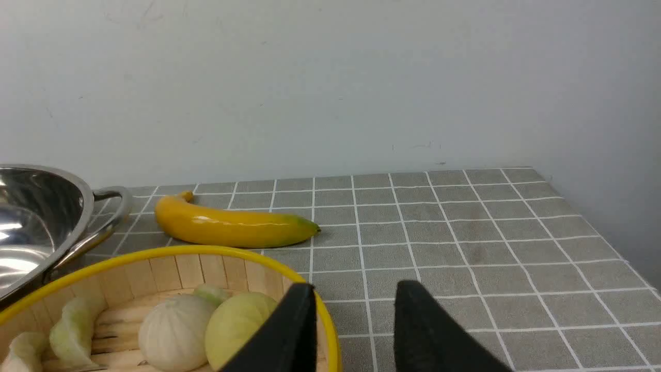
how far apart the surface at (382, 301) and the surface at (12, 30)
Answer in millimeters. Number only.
385
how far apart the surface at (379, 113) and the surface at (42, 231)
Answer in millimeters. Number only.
321
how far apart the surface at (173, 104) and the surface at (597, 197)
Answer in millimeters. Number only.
473
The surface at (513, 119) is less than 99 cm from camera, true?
Yes
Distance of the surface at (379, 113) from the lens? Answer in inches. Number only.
18.0
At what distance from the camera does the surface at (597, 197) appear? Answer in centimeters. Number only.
54.0
